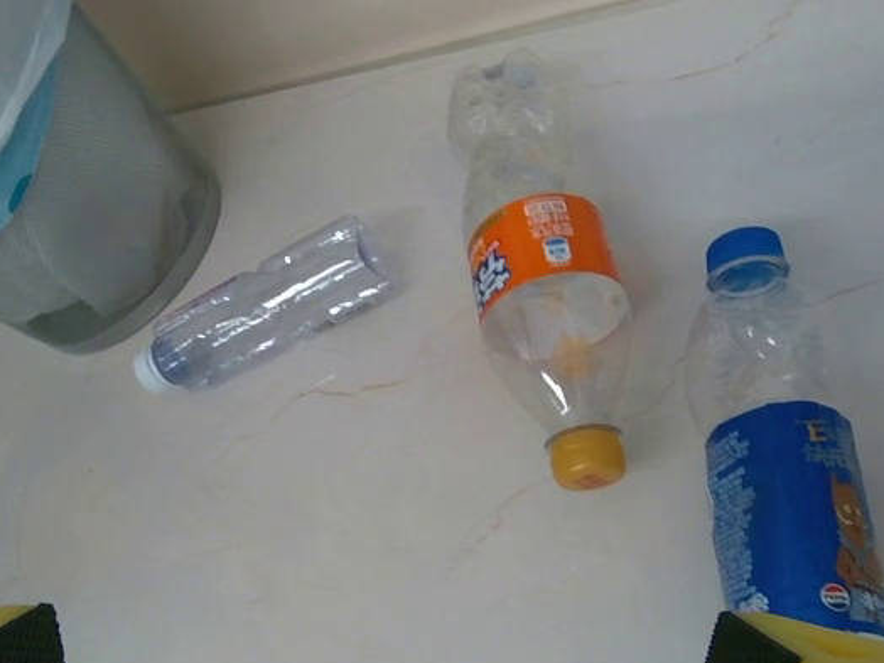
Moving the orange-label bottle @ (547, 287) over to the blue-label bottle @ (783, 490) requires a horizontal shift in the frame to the right.
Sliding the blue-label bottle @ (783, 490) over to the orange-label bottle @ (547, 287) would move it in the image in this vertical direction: up.
